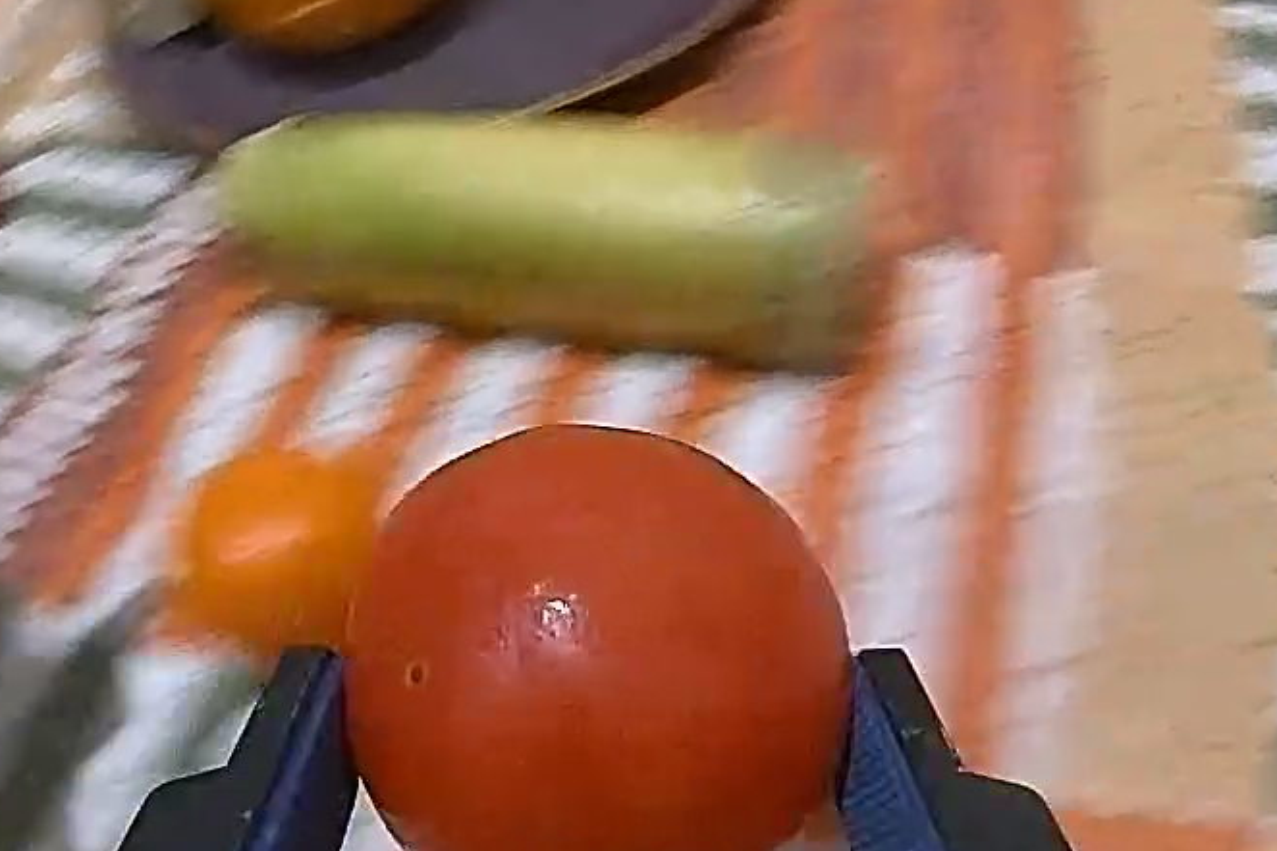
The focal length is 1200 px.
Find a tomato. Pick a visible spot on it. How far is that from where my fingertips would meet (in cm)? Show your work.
Where the fingertips would meet: pixel (592, 721), depth ≈ 12.9 cm
Tomato: pixel (597, 672), depth ≈ 9.6 cm
Forward = object depth − fingertip depth = 9.6 − 12.9 = -3.3 cm
Right of the fingertips ≈ 0.0 cm
Down from the fingertips ≈ -1.4 cm
Distance = √(forward² + right² + down²) = √((-3.3)² + 0.0² + (-1.4)²) = 3.6 cm
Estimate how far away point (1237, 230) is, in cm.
19.8
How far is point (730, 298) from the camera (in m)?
0.180
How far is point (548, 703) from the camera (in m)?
0.096
